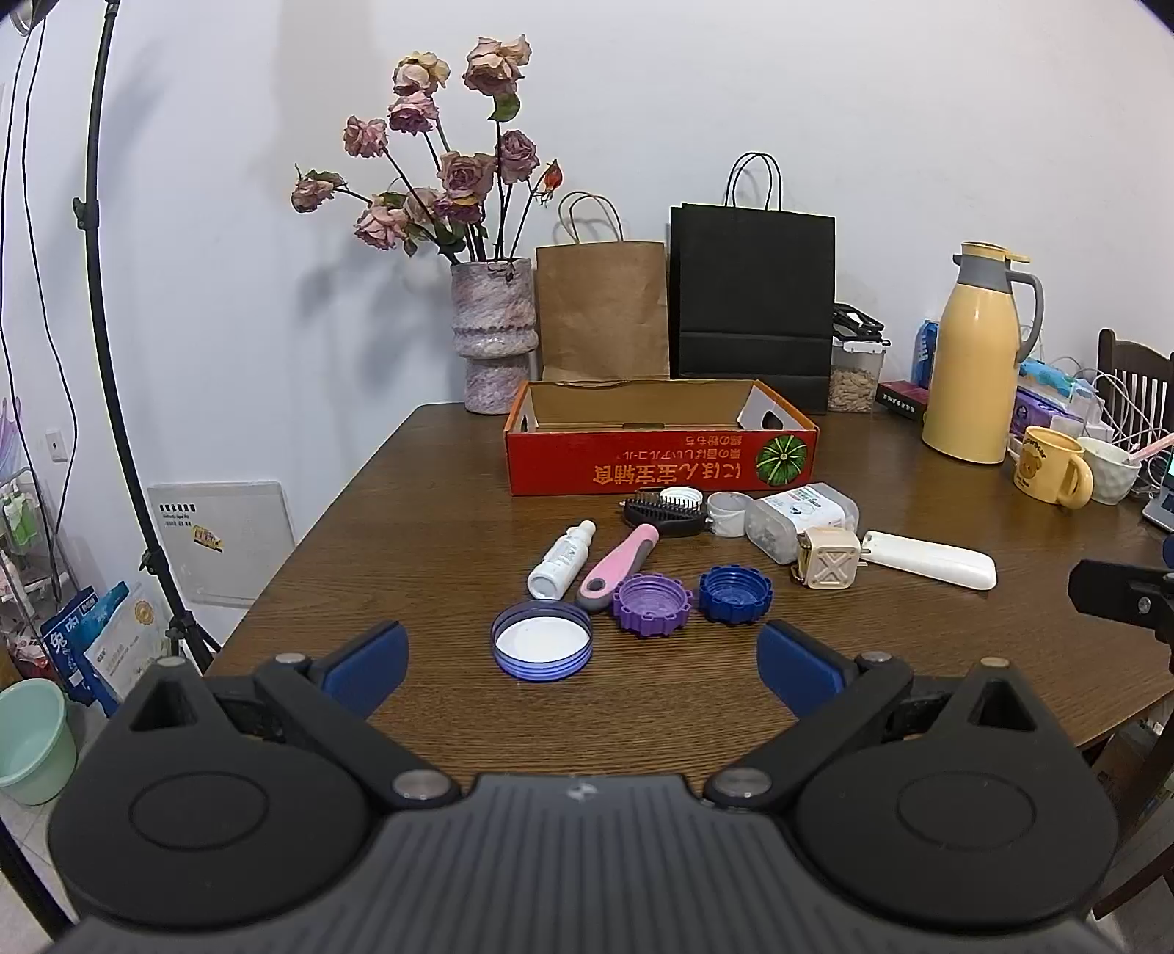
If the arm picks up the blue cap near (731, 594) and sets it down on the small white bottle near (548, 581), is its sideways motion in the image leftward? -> yes
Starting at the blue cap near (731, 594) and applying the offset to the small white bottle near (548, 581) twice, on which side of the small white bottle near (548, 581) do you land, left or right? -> left
